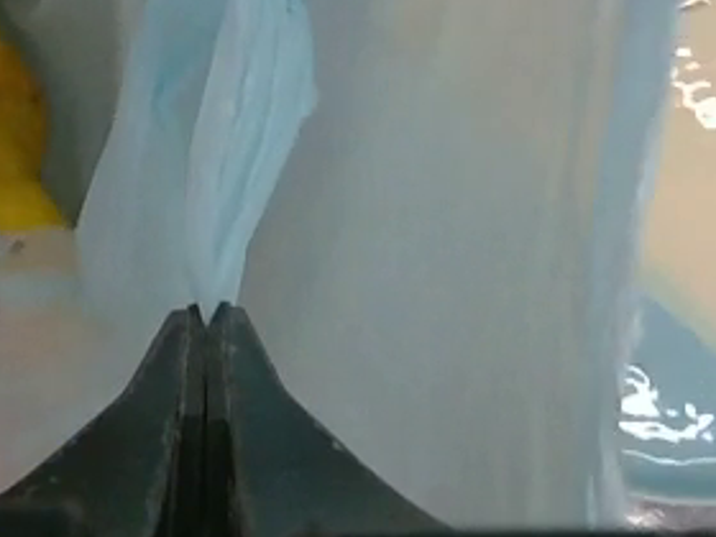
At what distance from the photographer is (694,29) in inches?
11.94

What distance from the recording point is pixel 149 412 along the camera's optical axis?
99 mm

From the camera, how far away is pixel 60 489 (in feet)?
0.263

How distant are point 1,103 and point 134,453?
21.8 centimetres

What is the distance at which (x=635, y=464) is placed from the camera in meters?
0.318

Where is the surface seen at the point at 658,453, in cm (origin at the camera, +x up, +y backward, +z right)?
(-5.5, -31.7, 8.8)

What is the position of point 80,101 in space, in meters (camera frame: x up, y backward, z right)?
(0.052, -0.301, -0.086)

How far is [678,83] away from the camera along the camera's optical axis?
0.305 m

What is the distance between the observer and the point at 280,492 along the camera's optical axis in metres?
0.082

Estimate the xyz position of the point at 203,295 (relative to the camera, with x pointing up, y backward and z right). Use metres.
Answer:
(-0.004, -0.141, -0.022)

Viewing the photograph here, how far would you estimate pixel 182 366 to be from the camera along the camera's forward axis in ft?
0.375

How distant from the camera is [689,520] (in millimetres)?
325

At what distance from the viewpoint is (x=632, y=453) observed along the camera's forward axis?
31.8cm
